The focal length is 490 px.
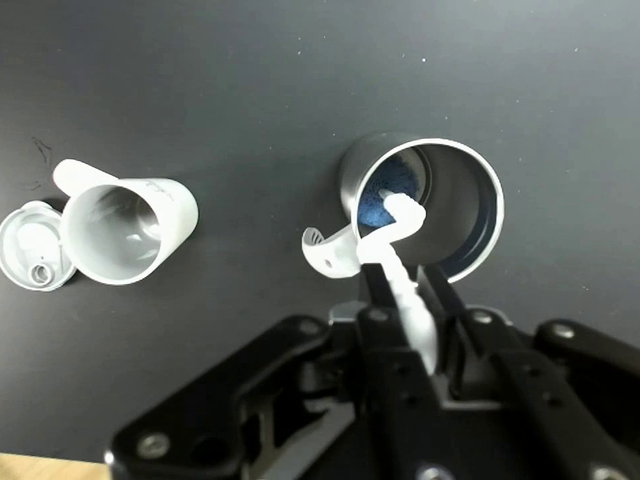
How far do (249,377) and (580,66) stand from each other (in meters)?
0.50

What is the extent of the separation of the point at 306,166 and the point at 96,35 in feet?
0.79

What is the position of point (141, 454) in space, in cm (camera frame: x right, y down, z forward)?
(-2.9, 3.5, 8.0)

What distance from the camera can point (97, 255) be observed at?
1.376 feet

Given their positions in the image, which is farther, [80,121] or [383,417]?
[80,121]

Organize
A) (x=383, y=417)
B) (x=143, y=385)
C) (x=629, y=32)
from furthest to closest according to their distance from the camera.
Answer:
(x=143, y=385) > (x=629, y=32) > (x=383, y=417)

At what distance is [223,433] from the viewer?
0.09 metres

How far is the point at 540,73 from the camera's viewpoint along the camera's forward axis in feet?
1.57

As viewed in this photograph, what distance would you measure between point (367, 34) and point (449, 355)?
409 millimetres

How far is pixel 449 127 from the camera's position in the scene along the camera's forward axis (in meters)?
0.49

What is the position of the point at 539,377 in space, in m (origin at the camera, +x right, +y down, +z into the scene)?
(0.043, 0.027, 0.096)

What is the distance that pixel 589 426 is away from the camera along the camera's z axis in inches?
3.17

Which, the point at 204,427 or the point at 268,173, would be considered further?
the point at 268,173

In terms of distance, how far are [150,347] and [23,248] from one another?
0.556 feet

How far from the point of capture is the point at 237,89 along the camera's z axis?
0.49m

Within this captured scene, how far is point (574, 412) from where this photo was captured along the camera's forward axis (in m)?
0.09

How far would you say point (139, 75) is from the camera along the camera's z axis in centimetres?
48.6

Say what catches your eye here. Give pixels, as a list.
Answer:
- clear lid [36, 247]
- flask [359, 163]
